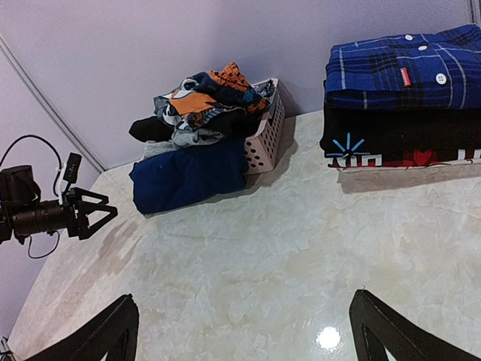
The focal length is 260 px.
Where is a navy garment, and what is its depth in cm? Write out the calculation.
Pixel: (174, 180)
Edges: (183, 149), (196, 202)
Apparent size = √((196 - 183)² + (202 - 149)²) = 55 px
Actual size ≈ 9.9 cm
Distance from the camera = focal length × actual size / apparent size = 260 × 9.9 / 55 = 46.8 cm
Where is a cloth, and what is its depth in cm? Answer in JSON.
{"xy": [353, 131], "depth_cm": 28.1}
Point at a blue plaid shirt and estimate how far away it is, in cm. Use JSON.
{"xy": [404, 71], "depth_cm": 22.9}
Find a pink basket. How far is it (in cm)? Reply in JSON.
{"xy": [261, 147], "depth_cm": 39.4}
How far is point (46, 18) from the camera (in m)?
0.469
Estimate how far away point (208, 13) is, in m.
0.425
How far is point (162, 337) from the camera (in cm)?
29.3
